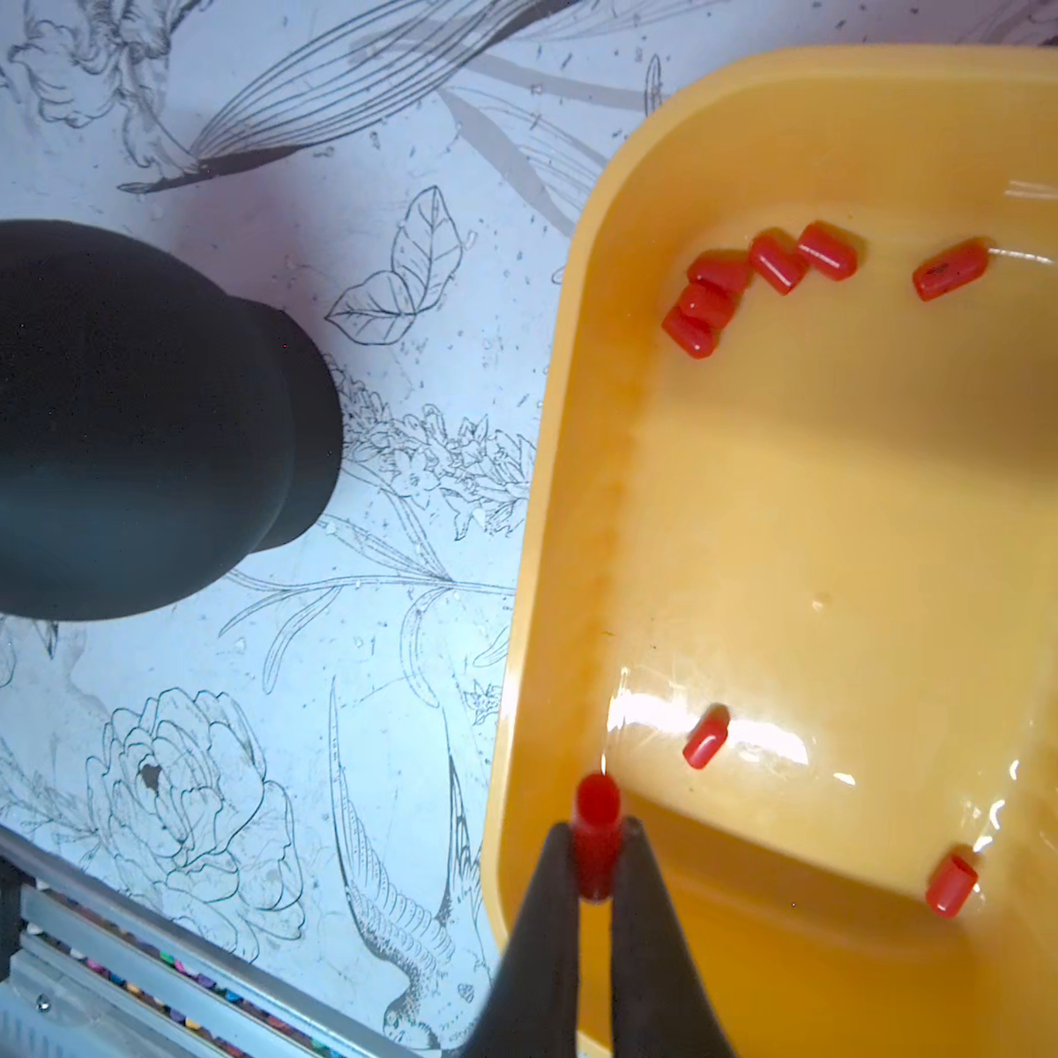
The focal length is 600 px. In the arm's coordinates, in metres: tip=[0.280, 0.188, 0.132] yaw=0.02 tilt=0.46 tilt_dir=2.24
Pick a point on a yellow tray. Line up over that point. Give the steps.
Yellow tray: pixel (860, 548)
Going straight down, the gripper lands at: (693, 636)
Error right in the image ≈ 0.053 m
Error up in the image ≈ 0.032 m
Image right, in the arm's axes = (cos(yaw), sin(yaw)) = (cos(0.02), sin(0.02)) = (1.000, 0.020)
Image up, in the arm's axes = (-sin(yaw), cos(yaw)) = (-0.020, 1.000)
Move = error right · image right + error up · image up = 0.053 · (1.000, 0.020) + 0.032 · (-0.020, 1.000) = (0.052, 0.033) m
Goal = tip + move = (0.280, 0.188) + (0.052, 0.033) = (0.332, 0.221) m
Length of the move = √(0.052² + 0.033²) = 0.062 m
Already lined up (within 0.02 m)? 0.062 ≥ 0.02, so no
